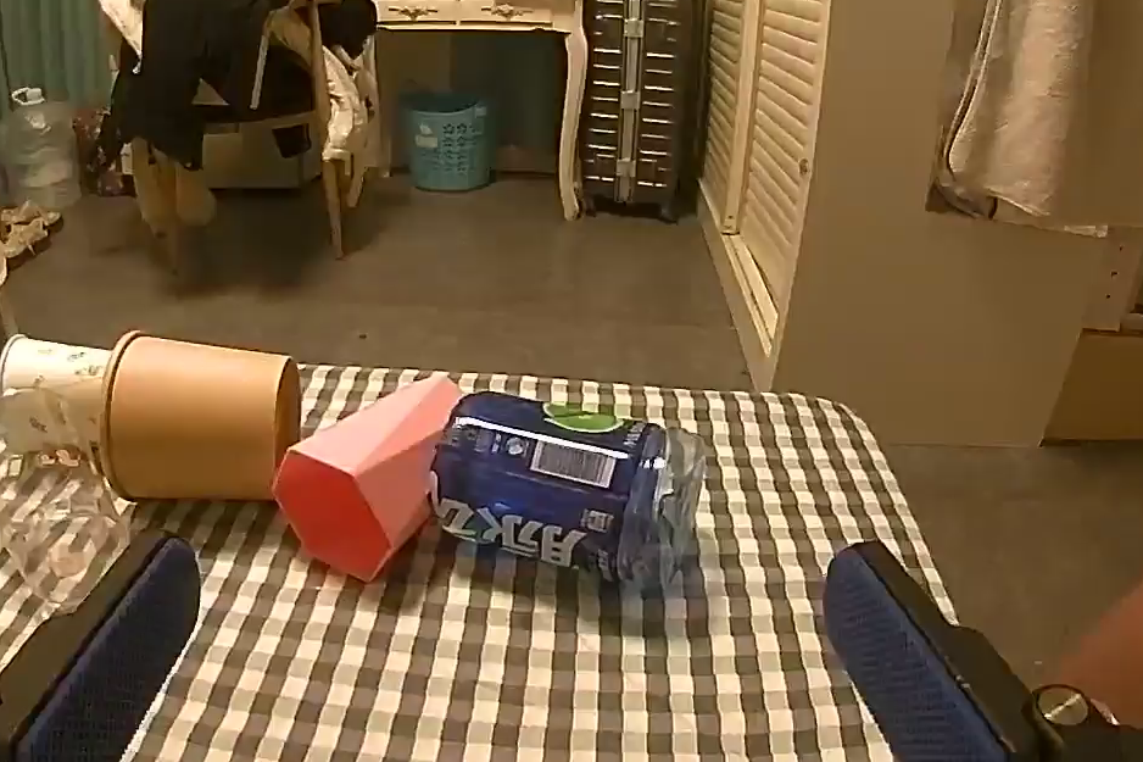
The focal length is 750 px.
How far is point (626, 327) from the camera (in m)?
1.699
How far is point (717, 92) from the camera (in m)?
2.149
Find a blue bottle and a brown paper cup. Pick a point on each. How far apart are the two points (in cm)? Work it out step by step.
Blue bottle: pixel (559, 485), depth ≈ 30.5 cm
Brown paper cup: pixel (194, 420), depth ≈ 33.1 cm
Gap across the image ≈ 17.1 cm
Depth gap = 33.1 - 30.5 = 2.6 cm
Distance = √(gap across the image² + depth gap²) = √(17.1² + 2.6²) = 17.3 cm
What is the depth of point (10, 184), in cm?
228.8
